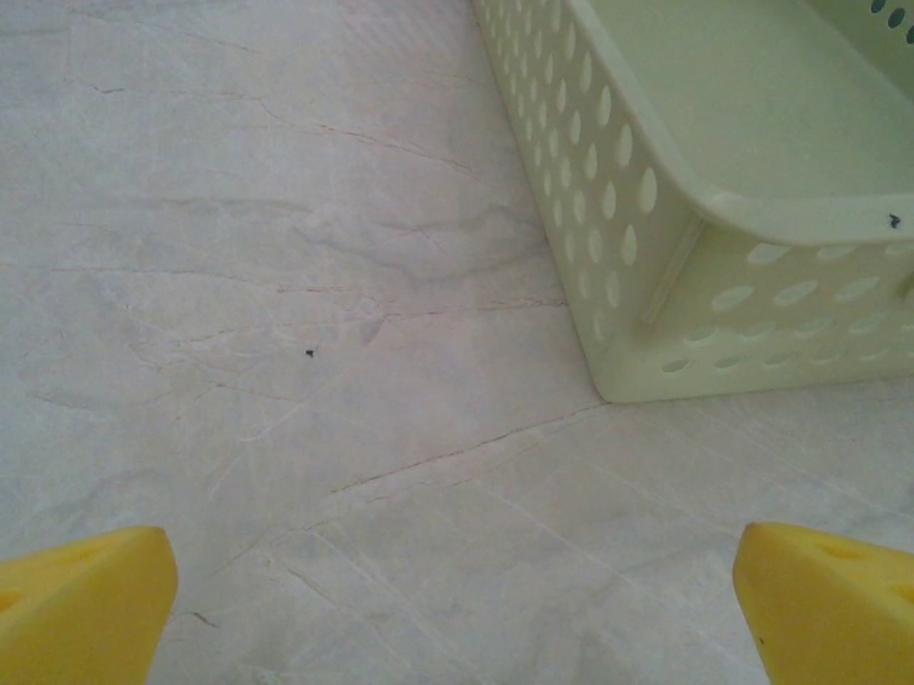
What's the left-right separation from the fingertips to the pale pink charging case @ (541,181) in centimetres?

I can't answer that: there isn't a pale pink charging case in the photo.

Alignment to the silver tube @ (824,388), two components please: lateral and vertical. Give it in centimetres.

This image doesn't seem to have a silver tube in it.

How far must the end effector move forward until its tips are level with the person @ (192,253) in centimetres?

I don't see a person.

